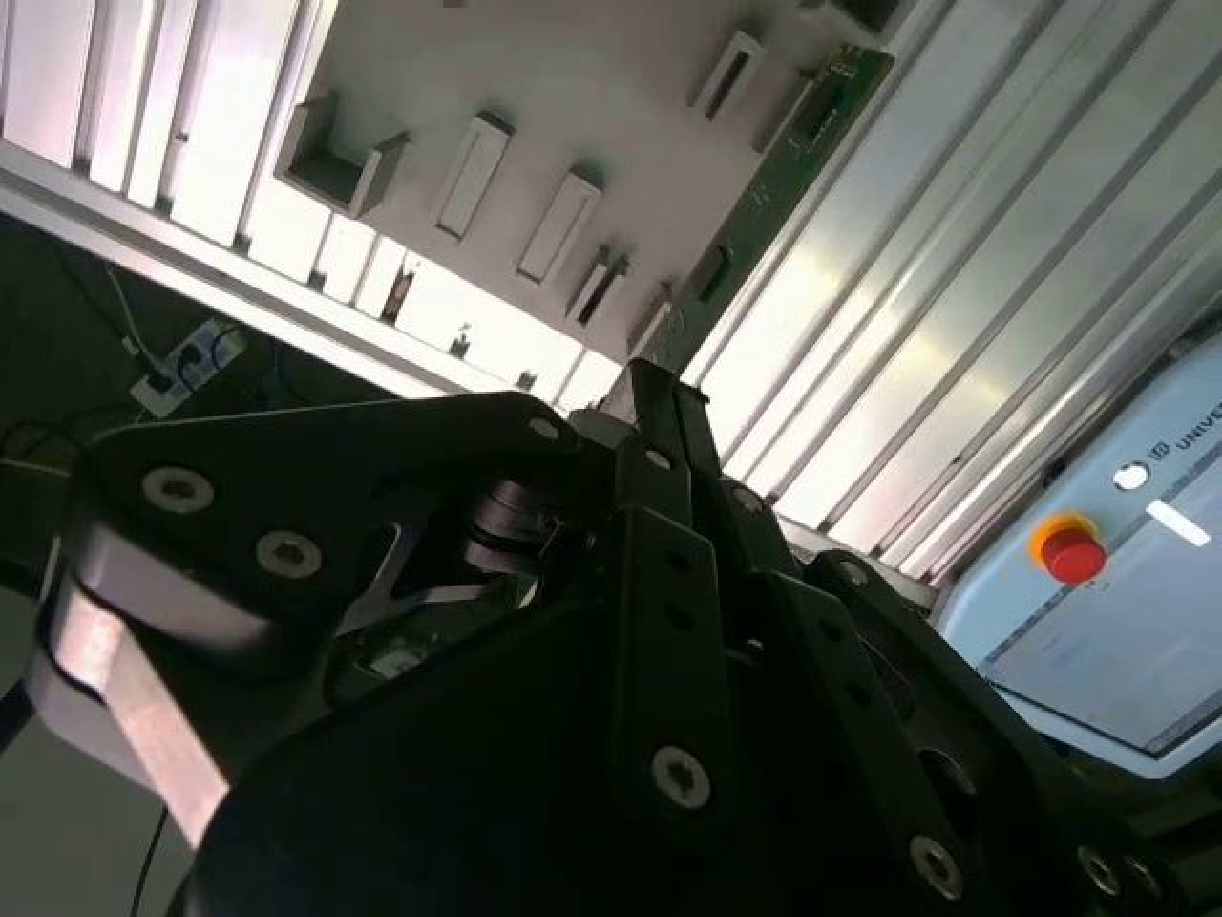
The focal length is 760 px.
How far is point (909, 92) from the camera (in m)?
0.334
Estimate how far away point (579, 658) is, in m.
0.082
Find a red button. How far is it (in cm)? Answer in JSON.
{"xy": [1075, 558], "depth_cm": 39.8}
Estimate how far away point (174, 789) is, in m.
0.069
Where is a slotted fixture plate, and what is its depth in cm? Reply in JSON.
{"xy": [1003, 243], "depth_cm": 36.6}
